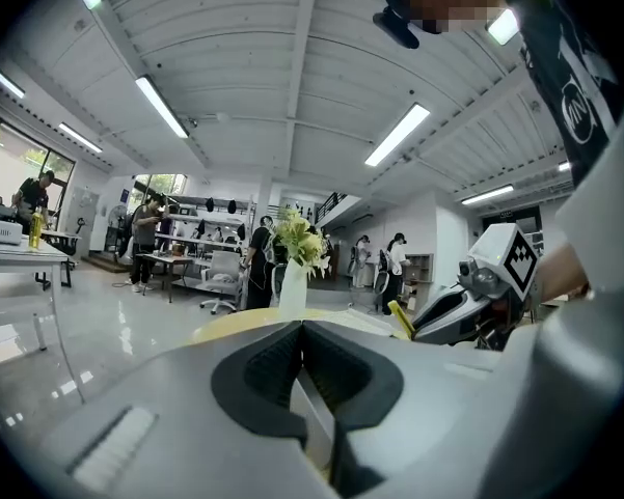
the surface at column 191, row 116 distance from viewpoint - 1.657m
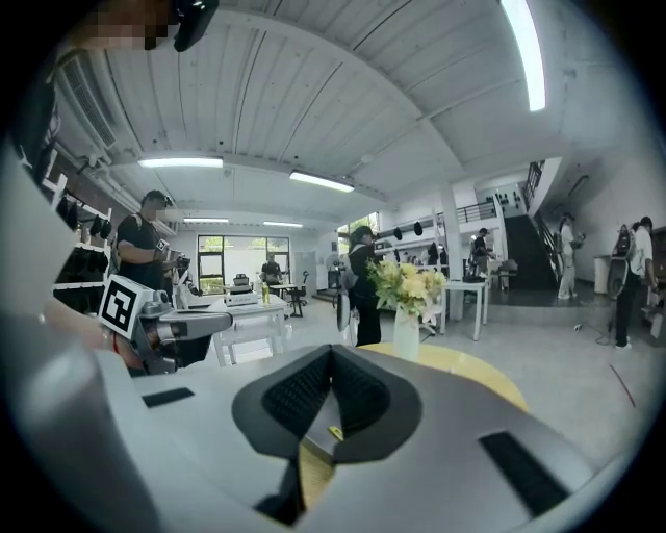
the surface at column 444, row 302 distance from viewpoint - 2.001m
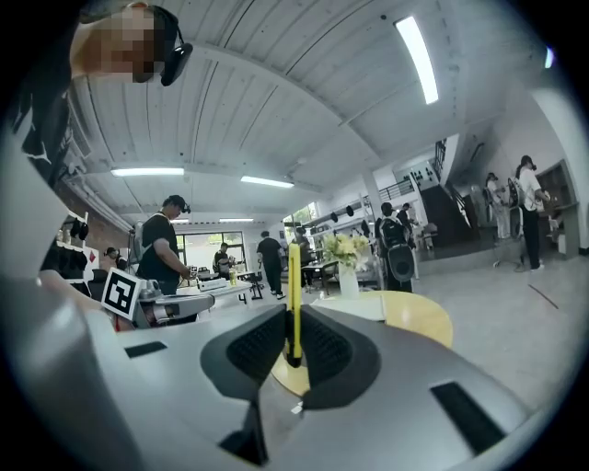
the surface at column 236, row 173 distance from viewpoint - 2.658m
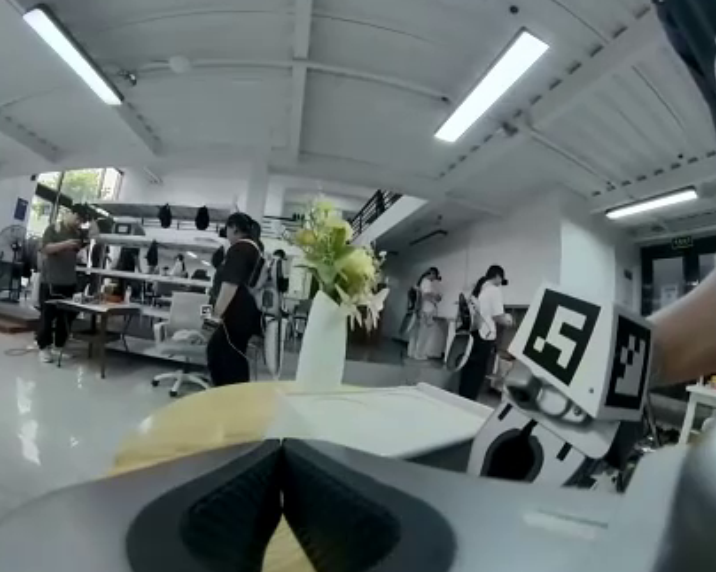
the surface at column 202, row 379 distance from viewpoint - 2.161m
